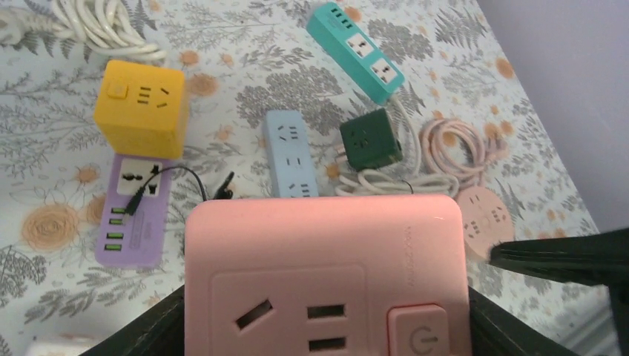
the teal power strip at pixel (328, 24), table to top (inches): 1.2
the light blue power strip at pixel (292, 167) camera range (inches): 13.9
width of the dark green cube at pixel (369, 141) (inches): 2.2
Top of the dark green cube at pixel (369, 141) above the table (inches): 2.9
